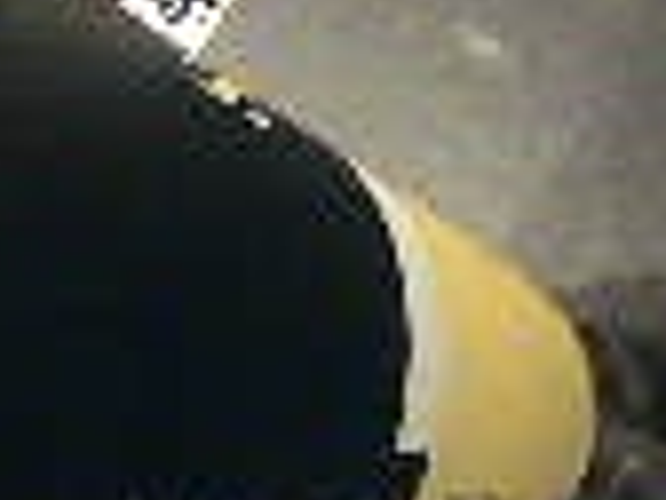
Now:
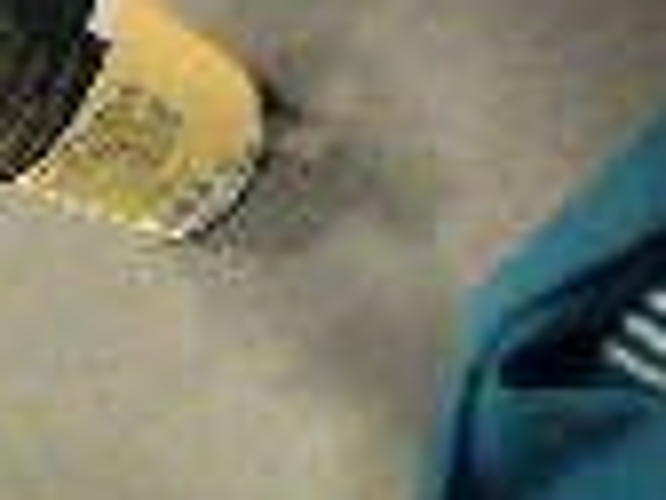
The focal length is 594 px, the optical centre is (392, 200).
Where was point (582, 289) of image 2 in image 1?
moved
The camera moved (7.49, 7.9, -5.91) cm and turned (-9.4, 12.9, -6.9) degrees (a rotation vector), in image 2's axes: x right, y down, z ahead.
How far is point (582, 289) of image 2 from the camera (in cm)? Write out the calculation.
In image 1: it moved, so can't triangulate
Depth ≈ 10.8 cm
